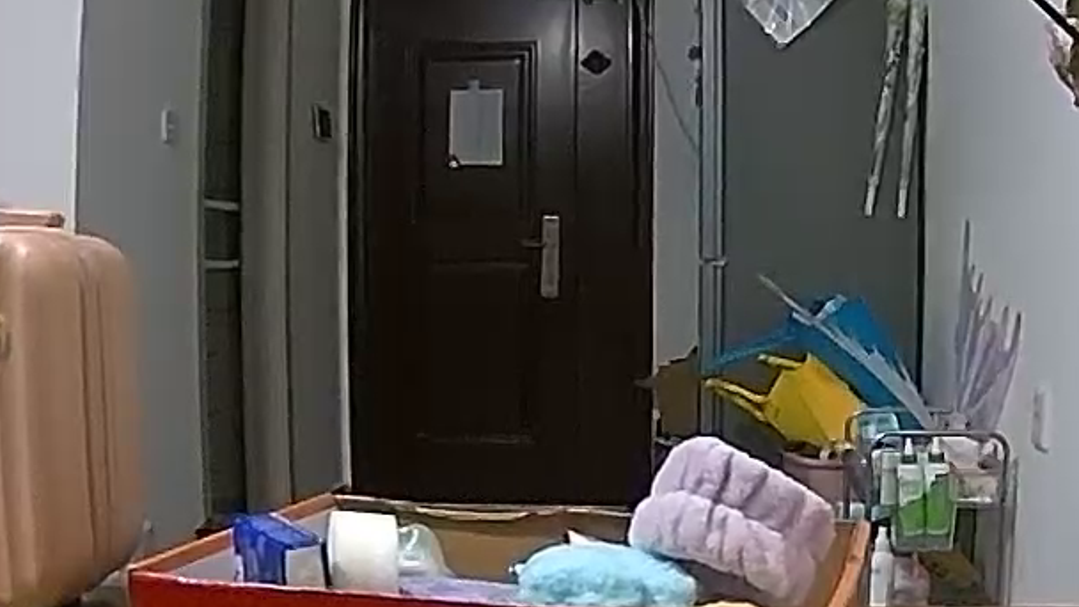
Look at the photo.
Query: After mirroring the image horizontally, which of the two has the larger x coordinate, the light blue plush @ (586, 574) or the white roll @ (359, 542)?
Result: the white roll
Query: If the camera were pointing due north, would the white roll @ (359, 542) be west or east of the light blue plush @ (586, 574)?
Result: west
